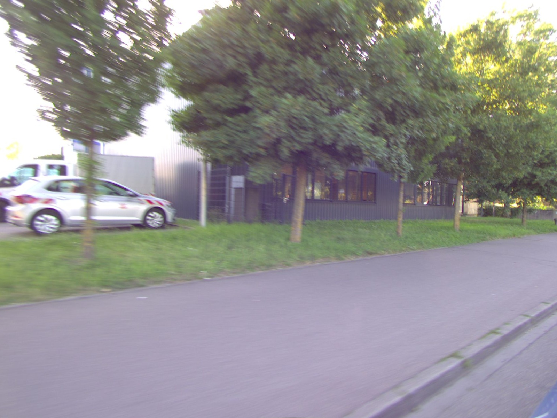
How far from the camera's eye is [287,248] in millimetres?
8042

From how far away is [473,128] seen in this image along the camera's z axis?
12.4 meters

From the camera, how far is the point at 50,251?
592 centimetres

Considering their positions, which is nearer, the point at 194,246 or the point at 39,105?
the point at 39,105

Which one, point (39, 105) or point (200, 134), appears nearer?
point (39, 105)

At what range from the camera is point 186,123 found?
7656mm

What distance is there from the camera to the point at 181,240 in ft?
25.8

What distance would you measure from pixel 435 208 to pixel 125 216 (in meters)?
20.7

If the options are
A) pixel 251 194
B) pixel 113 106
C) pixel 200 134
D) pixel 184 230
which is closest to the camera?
pixel 113 106

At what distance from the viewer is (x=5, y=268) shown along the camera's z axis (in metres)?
5.22

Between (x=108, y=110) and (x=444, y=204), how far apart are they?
77.5 feet

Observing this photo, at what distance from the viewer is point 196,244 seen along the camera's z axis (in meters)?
7.69

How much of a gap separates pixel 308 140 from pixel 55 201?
6.36 m

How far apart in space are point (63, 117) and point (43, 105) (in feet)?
1.32

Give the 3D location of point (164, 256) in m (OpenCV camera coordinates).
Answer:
(-2.07, 0.83, 6.42)

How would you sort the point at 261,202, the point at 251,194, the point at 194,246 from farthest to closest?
the point at 261,202 → the point at 251,194 → the point at 194,246

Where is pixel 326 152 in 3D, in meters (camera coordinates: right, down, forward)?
(0.92, -1.05, 6.64)

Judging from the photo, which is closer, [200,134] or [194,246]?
[200,134]

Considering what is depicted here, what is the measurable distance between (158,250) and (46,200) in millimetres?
3828

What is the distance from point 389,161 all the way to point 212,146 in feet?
15.7

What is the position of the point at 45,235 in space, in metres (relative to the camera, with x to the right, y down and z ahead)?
(-4.81, 0.53, 7.40)

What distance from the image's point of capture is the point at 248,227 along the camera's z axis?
9745mm

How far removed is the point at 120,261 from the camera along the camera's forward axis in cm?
587
